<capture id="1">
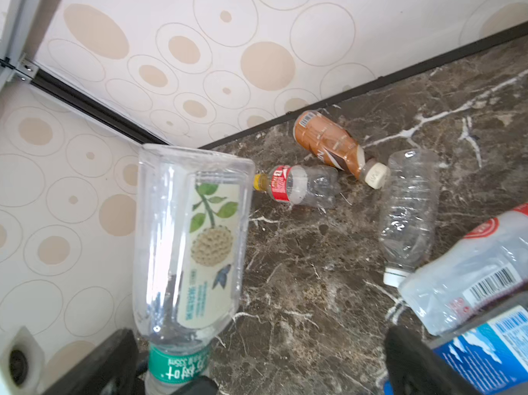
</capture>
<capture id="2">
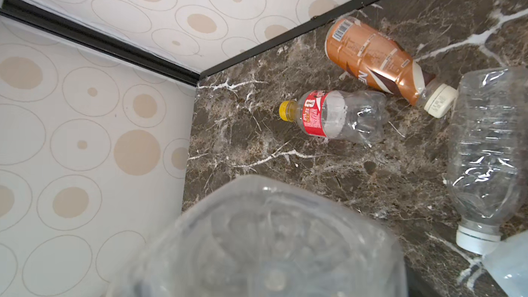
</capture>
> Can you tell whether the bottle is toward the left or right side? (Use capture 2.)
right
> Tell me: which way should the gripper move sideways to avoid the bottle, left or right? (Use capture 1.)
left
